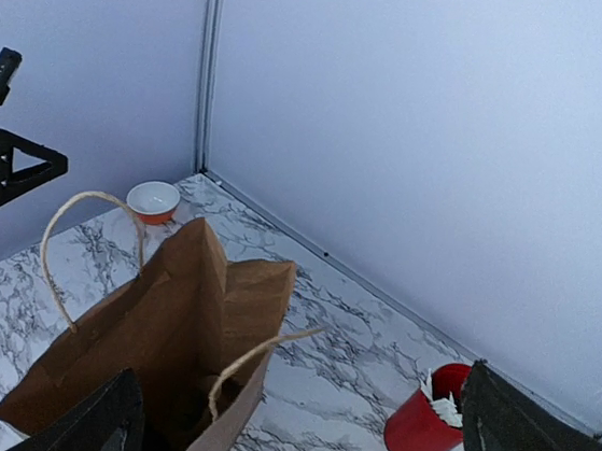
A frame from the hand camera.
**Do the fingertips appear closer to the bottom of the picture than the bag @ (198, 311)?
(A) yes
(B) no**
A

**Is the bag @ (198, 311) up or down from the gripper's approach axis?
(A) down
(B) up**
A

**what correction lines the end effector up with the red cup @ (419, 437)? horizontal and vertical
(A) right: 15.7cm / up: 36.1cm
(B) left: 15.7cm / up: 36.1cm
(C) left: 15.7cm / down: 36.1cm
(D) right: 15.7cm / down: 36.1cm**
D

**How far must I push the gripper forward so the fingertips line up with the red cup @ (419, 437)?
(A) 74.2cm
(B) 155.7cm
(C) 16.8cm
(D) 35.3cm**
C

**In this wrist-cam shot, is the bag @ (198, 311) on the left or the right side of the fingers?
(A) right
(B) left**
B

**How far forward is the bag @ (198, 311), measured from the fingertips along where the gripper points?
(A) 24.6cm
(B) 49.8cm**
A

